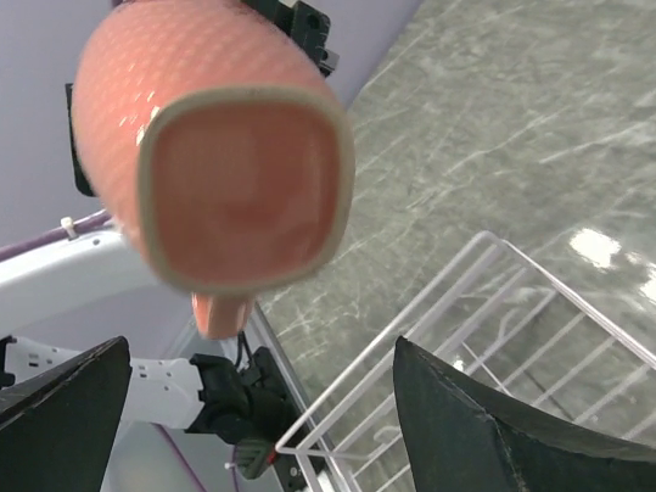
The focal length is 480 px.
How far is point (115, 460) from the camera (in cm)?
95.8
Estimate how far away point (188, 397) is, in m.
0.50
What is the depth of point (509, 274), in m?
0.45
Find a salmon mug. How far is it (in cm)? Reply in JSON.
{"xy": [213, 137], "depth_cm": 9.8}
